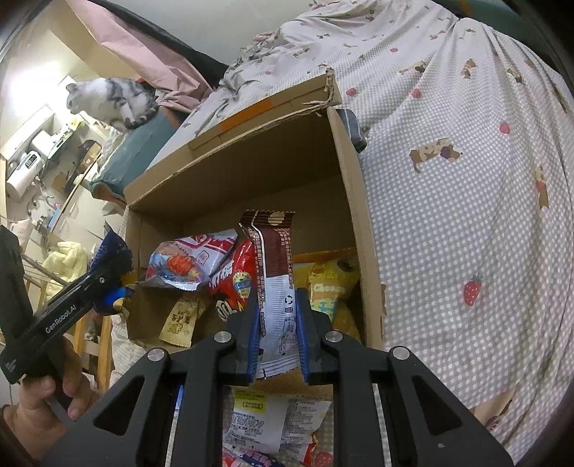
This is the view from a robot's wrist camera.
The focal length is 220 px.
| d_depth(the red bag @ x=233, y=280, the surface at x=348, y=169) (cm) | 6.4 |
| the surface at x=338, y=136 camera depth (cm) | 12.1 |
| 3D dist the checked bedspread @ x=466, y=216 to the yellow bag @ x=332, y=283 (cm) | 15.8 |
| the checked bedspread @ x=466, y=216 depth value (cm) | 16.0 |
| camera range to the surface at x=283, y=327 (cm) | 10.3 |
| est. distance the surface at x=338, y=136 to the red bag @ x=233, y=280 (cm) | 13.7 |
| distance to the surface at x=444, y=311 minus distance to the surface at x=130, y=392 (cm) | 9.8 |
| the yellow bag @ x=332, y=283 camera range (cm) | 16.0 |
